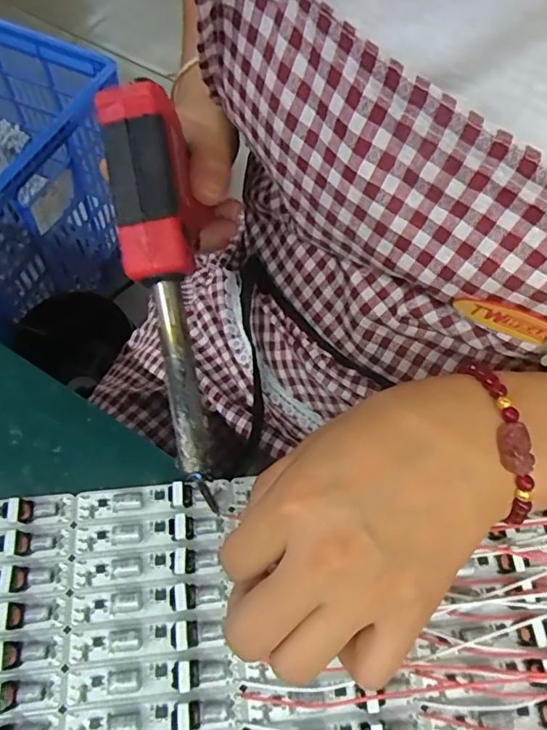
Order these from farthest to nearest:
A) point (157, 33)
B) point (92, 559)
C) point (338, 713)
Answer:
1. point (157, 33)
2. point (92, 559)
3. point (338, 713)

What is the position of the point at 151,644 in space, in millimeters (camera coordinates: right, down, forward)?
(-53, 123, 230)

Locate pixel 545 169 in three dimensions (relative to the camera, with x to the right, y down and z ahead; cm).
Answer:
(8.2, -5.9, 15.8)

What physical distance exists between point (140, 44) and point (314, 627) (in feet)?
6.191

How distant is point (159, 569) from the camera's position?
9.59 inches

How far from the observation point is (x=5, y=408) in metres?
0.273

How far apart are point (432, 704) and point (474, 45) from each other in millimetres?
254

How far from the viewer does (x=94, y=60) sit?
2.815 ft

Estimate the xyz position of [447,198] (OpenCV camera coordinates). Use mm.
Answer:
(60, -58, 182)

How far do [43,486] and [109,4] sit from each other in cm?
188.5

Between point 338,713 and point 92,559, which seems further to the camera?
point 92,559

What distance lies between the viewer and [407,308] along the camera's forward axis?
0.256 m

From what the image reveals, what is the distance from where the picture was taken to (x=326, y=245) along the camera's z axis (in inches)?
9.51

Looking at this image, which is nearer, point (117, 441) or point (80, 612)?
point (80, 612)

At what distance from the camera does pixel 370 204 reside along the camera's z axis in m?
0.200

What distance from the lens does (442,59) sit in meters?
0.177

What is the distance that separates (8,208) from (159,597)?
704 millimetres

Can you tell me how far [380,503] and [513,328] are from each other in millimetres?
89

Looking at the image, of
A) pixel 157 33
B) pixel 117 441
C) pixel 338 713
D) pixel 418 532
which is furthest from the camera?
pixel 157 33

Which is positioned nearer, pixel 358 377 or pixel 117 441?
pixel 117 441

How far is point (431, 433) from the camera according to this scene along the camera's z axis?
0.632ft

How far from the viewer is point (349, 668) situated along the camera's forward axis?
193mm

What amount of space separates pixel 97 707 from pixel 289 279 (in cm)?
23.2
